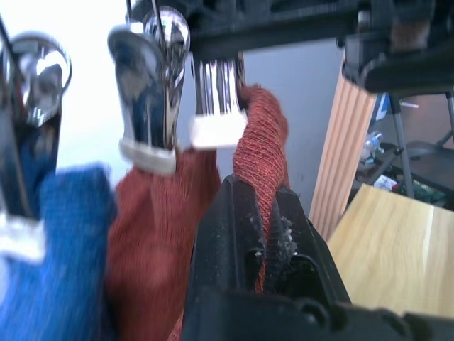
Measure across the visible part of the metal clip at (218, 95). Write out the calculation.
True span ≈ 3.3 cm
Edge pixels: (218, 148), (219, 61)
Span in pixels = √((219 − 218)² + (148 − 61)²) = 87 px
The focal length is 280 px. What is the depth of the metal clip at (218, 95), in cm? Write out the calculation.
Depth = focal length × true span ÷ span in pixels = 280 × 3.3 ÷ 87 = 10.6 cm
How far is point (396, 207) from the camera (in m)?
0.42
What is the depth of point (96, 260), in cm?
8.2
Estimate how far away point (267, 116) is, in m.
0.09
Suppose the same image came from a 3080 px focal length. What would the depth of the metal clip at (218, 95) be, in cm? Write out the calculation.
Depth = focal length × true span ÷ span in pixels = 3080 × 3.3 ÷ 87 = 116.8 cm
